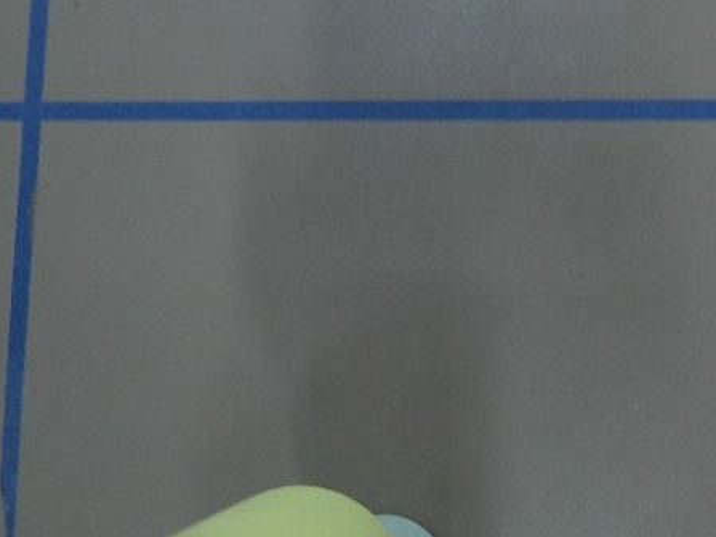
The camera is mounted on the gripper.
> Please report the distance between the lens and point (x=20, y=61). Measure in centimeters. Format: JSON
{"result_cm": 35.6}
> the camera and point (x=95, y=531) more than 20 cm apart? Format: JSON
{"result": true}
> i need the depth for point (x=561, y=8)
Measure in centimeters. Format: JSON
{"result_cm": 31.9}
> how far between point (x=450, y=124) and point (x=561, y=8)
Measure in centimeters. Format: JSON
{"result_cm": 6.7}
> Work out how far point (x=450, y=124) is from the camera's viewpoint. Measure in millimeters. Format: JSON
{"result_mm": 326}
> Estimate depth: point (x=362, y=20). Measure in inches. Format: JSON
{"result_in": 13.0}
